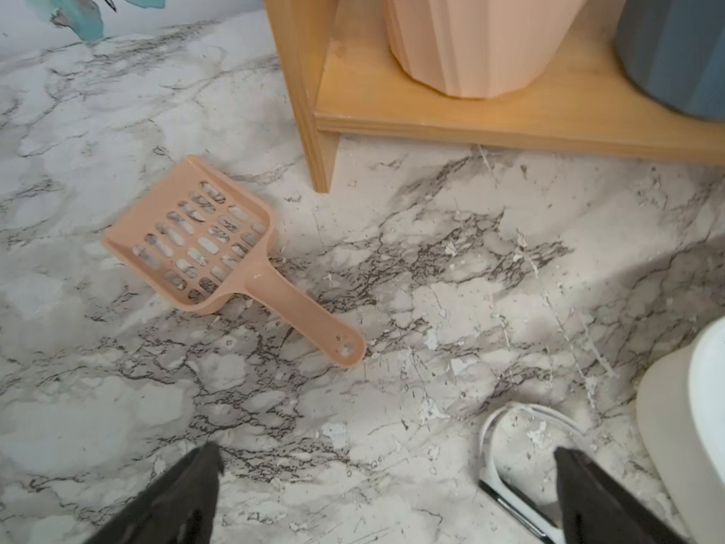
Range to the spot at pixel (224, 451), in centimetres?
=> 22.7
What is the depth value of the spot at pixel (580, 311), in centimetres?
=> 24.4
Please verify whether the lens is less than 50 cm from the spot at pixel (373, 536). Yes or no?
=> yes
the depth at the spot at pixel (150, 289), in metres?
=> 0.270
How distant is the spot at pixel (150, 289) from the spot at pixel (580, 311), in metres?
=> 0.305
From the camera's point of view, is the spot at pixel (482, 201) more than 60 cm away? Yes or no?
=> no
